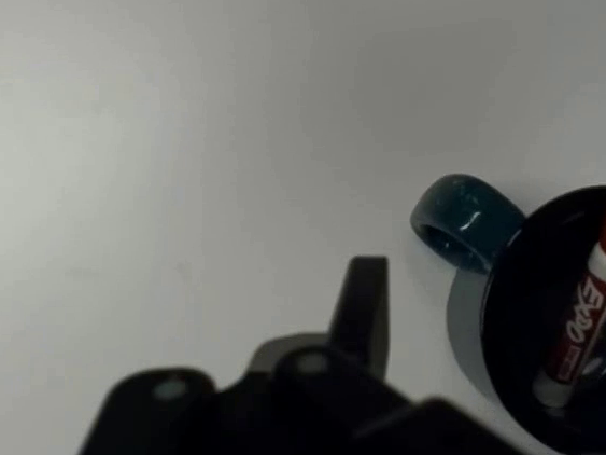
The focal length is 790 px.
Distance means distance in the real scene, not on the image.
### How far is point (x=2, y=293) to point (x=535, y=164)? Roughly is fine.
10 inches

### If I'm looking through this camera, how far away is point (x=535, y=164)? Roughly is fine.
15 inches

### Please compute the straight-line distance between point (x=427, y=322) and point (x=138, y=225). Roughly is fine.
5 inches

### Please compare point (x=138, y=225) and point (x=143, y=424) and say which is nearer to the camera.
point (x=143, y=424)

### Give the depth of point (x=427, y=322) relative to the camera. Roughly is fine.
15 inches

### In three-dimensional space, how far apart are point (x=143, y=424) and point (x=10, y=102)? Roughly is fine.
12 inches

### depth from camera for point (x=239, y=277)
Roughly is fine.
15 inches

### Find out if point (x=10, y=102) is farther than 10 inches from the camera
yes

